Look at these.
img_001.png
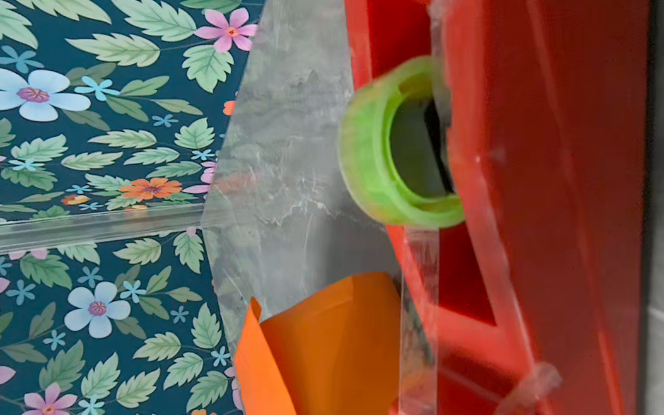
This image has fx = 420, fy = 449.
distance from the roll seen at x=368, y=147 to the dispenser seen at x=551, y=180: 1.7 inches
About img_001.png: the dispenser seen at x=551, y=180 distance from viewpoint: 3.6 inches
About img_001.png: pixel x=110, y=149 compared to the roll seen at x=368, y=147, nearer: The roll seen at x=368, y=147
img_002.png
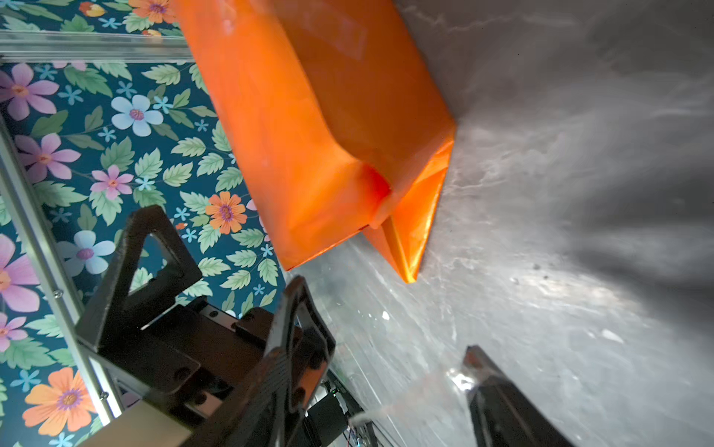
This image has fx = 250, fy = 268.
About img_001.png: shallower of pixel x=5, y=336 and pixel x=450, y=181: Pixel x=450, y=181
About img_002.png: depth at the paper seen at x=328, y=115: 3.1 inches
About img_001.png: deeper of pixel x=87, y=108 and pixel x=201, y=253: Pixel x=201, y=253
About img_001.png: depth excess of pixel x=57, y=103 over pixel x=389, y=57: 15.3 inches
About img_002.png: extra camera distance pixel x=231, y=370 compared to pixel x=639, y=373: 2.6 inches
